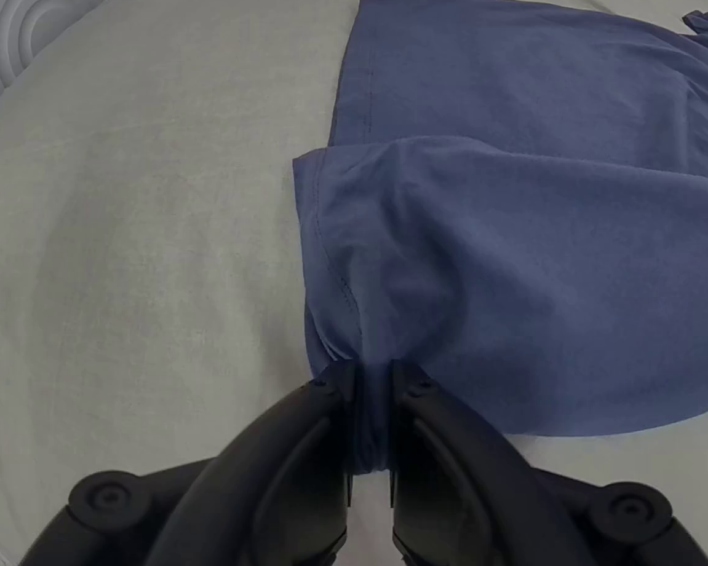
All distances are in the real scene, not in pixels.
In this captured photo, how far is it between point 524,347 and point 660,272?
3.14 inches

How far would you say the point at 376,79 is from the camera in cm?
20.0

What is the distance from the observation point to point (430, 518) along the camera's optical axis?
0.237ft

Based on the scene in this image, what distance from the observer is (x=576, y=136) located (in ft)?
0.53

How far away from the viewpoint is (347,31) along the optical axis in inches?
9.28

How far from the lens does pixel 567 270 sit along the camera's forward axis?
0.13 meters

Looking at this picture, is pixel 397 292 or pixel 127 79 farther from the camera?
pixel 127 79

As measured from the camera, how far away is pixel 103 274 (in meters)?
0.17

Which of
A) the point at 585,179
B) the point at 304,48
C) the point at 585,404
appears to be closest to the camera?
the point at 585,404

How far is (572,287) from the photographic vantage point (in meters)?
0.12

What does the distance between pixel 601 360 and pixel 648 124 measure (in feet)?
0.56

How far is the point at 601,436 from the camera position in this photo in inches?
4.53

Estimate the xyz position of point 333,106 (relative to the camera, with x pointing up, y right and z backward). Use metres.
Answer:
(0.108, -0.014, -0.195)

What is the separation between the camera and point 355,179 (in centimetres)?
15.8

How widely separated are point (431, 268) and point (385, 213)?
0.03m

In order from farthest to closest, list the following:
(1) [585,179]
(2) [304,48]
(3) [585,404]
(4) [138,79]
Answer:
(4) [138,79]
(2) [304,48]
(1) [585,179]
(3) [585,404]

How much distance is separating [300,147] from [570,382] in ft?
0.57

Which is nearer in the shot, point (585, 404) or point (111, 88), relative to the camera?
point (585, 404)

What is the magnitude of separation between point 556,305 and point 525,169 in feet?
0.21

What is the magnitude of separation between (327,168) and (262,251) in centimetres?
5.1

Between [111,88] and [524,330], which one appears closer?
[524,330]

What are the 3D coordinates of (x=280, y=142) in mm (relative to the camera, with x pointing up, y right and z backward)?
(80, -44, -187)

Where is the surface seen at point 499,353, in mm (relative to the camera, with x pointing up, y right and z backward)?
(-28, 53, -122)
